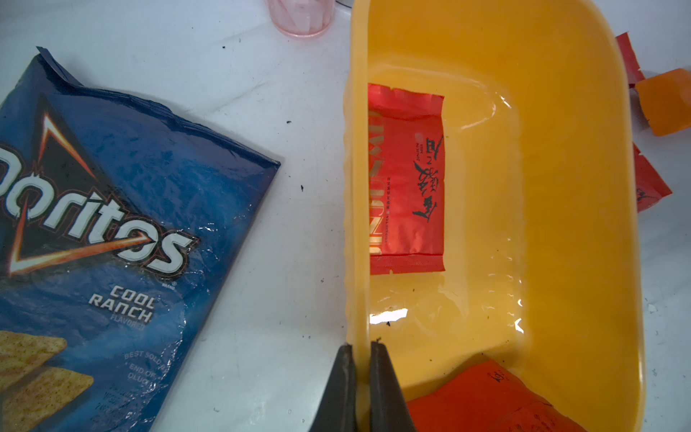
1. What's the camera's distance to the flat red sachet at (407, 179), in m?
In camera coordinates, the flat red sachet at (407, 179) has a depth of 0.150 meters.
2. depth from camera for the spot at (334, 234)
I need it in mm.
From the lens, the spot at (334, 234) is about 179 millimeters away.
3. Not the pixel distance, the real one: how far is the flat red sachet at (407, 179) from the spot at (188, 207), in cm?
Measured point to point, the flat red sachet at (407, 179) and the spot at (188, 207) are 14.1 centimeters apart.
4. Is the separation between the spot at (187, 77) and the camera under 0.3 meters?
Yep.
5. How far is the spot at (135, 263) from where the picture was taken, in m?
The range from the camera to the spot at (135, 263) is 0.145 meters.
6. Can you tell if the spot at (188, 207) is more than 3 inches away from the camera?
Yep.
